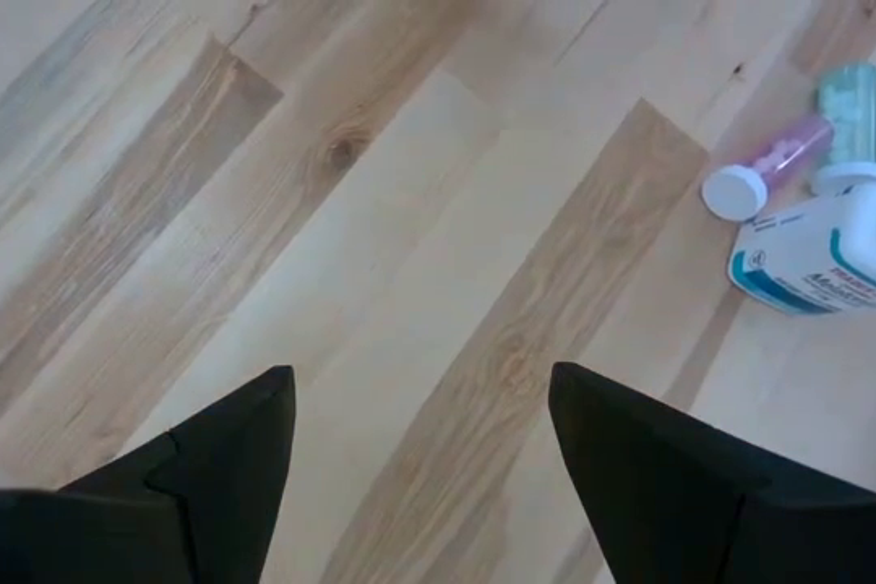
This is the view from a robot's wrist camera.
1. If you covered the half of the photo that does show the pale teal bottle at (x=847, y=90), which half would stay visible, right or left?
left
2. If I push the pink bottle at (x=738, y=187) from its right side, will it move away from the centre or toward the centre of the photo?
toward the centre
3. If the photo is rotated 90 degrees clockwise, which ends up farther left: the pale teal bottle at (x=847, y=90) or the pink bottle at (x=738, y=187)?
the pink bottle
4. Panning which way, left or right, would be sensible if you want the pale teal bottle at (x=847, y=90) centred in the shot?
right
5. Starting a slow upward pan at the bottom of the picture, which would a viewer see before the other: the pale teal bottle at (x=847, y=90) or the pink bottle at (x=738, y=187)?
the pink bottle
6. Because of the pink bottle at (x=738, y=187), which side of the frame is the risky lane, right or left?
right
